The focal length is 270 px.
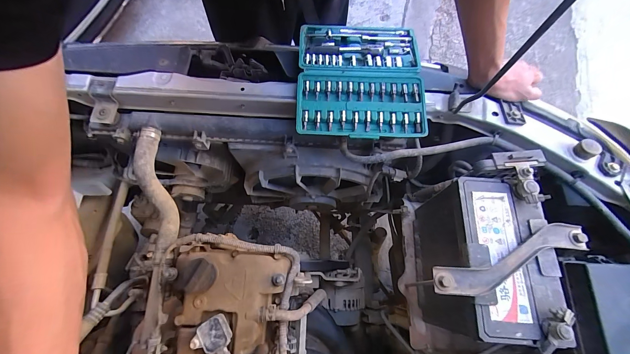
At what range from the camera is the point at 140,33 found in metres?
1.933

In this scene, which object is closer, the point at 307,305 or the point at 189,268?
the point at 189,268

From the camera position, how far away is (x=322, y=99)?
19.33 inches

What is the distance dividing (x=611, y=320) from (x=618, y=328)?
1.2cm

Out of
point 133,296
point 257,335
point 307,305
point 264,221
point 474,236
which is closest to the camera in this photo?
point 474,236

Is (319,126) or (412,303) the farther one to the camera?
(412,303)

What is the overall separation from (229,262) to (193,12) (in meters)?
2.295

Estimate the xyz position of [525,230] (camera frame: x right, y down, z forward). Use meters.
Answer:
(0.304, 0.077, 0.390)

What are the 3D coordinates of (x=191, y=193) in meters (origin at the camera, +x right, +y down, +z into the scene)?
(-0.310, 0.042, 0.678)

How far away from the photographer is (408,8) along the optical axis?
1808 mm

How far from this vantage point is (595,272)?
0.393 meters

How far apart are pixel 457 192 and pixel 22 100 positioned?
51.6cm

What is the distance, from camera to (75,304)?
28.3 cm

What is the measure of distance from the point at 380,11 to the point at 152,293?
2004 mm

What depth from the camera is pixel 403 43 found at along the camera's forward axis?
1.755 feet

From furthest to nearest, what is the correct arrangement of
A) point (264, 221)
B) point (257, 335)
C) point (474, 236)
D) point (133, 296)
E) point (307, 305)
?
1. point (264, 221)
2. point (133, 296)
3. point (307, 305)
4. point (257, 335)
5. point (474, 236)

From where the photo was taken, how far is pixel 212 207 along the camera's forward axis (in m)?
1.109

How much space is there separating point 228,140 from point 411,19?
5.790 feet

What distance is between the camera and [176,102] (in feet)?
1.700

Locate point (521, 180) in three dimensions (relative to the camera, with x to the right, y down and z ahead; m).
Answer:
(0.308, 0.006, 0.403)

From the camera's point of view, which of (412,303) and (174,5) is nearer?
(412,303)

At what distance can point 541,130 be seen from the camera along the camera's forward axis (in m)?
0.493

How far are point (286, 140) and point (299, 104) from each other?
0.241ft
